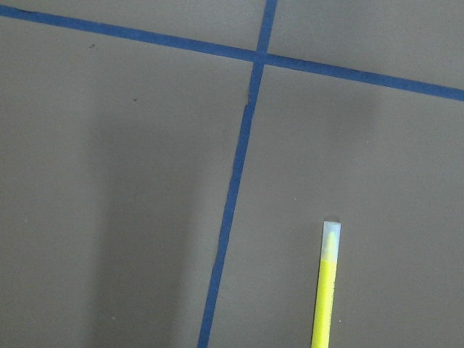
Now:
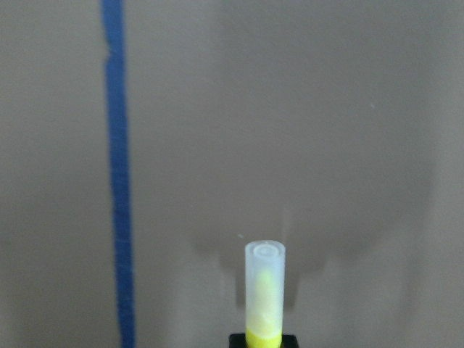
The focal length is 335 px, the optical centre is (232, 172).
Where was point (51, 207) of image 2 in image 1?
[198, 172]
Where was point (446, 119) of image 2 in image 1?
[401, 152]
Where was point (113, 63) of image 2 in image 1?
[246, 105]
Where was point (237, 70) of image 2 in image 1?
[305, 116]
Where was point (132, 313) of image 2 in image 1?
[228, 238]
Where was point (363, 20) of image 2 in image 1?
[365, 102]
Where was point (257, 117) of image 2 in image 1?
[311, 139]
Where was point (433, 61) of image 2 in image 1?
[396, 125]
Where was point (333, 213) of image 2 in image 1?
[343, 193]
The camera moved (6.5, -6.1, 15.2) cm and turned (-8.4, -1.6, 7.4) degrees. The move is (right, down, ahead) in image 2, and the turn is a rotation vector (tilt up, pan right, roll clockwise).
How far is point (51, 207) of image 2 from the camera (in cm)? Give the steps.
Same point in image 1: (198, 172)
Lens distortion: small
With the camera's turn undone = (198, 172) rotated by (8.4, 1.6, -7.4) degrees = (204, 127)
Disparity in x = 204 - 51 = 153 px
Pixels from centre = 204 - 232 = -28 px
Depth = (focal length * move right - pixels from centre * move ahead) / disparity = (335 * 6.5 - (-28) * 15.2) / 153 = (2177.5 - (-425.6)) / 153 = 2603.1 / 153 = 17.0 cm
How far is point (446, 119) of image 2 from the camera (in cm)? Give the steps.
Same point in image 1: (401, 152)
Lens distortion: small
With the camera's turn undone = (401, 152) rotated by (8.4, 1.6, -7.4) degrees = (410, 78)
Disparity in y = 78 - 119 = -41 px
Pixels from centre = 78 - 172 = -94 px
Depth = (focal length * move down - pixels from centre * move ahead) / disparity = (335 * (-6.1) - (-94) * 15.2) / (-41) = (-2043.5 - (-1428.8)) / (-41) = -614.7 / (-41) = 15.0 cm
